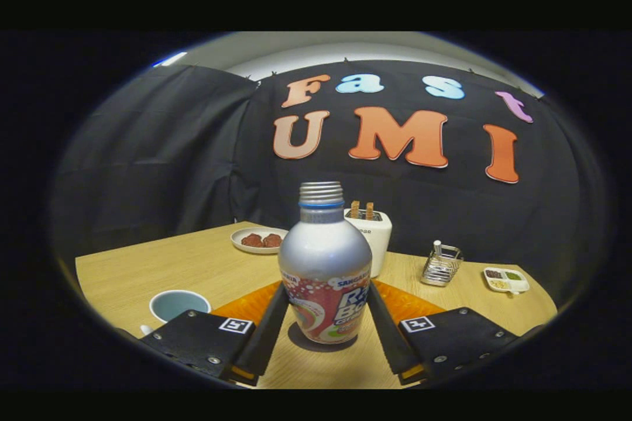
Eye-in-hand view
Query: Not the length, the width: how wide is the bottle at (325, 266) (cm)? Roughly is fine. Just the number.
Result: 6
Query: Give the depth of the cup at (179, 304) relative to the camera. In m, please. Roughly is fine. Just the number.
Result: 0.18
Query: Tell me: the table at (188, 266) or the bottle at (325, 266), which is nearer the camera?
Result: bottle
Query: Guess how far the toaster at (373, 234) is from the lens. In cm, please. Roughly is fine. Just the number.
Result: 40
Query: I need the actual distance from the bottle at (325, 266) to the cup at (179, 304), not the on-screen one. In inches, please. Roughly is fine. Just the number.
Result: 9
